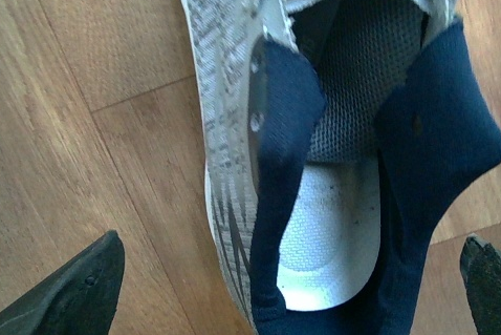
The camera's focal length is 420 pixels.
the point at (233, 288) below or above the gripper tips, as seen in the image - Below.
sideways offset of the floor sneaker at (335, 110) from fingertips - 22 millimeters to the right.
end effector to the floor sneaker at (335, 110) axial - 62 millimeters.
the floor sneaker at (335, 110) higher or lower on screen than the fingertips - Higher.
